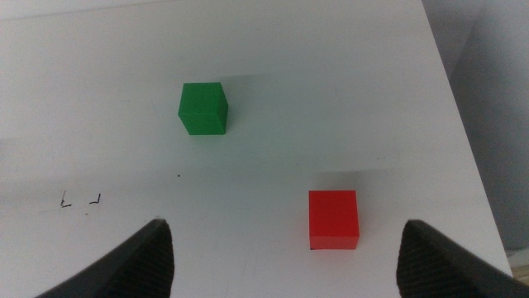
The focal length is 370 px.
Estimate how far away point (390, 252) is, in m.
0.402
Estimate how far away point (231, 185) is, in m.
0.459
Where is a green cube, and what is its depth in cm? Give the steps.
Pixel: (202, 108)
Opposite edges: (202, 83), (203, 134)
Size in pixels = √((203 - 202)² + (134 - 83)²) = 51 px
Physical size ≈ 6.7 cm
Distance = focal length · physical size / size in pixels = 370 · 6.7 / 51 = 48.6 cm
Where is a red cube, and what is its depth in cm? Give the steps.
Pixel: (334, 218)
Opposite edges: (333, 190), (333, 249)
Size in pixels = 249 - 190 = 59 px
Physical size ≈ 6.3 cm
Distance = focal length · physical size / size in pixels = 370 · 6.3 / 59 = 39.5 cm
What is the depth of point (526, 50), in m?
0.575
